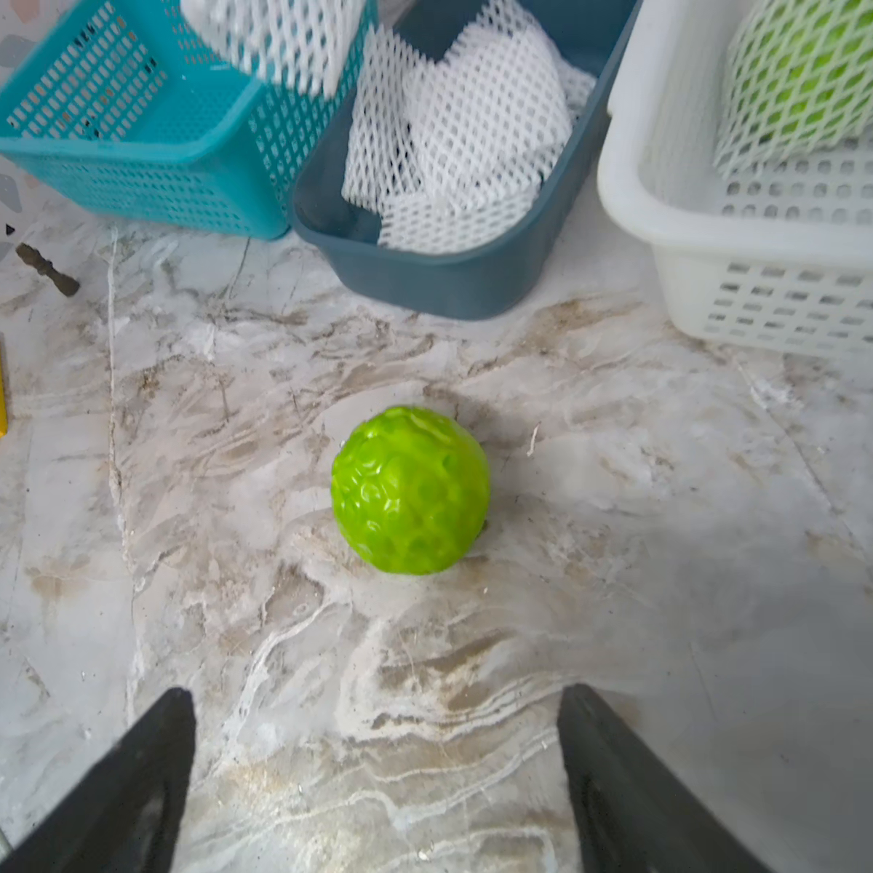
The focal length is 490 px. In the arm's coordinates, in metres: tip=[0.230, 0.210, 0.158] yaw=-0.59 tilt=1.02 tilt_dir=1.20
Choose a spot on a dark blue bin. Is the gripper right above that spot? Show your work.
Dark blue bin: at (472, 283)
Going straight down, the gripper lands at: (492, 724)
Error right in the picture: about 0.017 m, ignoring height (the point only appears left of the landing spot because of the viewpoint)
Error up in the picture: about 0.190 m
Picture right, in the arm's axes = (cos(yaw), sin(yaw)) = (cos(-0.59), sin(-0.59)) = (0.831, -0.556)
Picture up, in the arm's axes = (-sin(yaw), cos(yaw)) = (0.556, 0.831)
Move = error right * picture right + error up * picture up = 0.017 * (0.831, -0.556) + 0.190 * (0.556, 0.831) = (0.120, 0.148) m
Target = tip + move = (0.230, 0.210) + (0.120, 0.148) = (0.350, 0.358) m
Length of the move = sqrt(0.120^2 + 0.148^2) = 0.191 m
Lined up (within 0.02 m)? 0.191 >= 0.02, so no
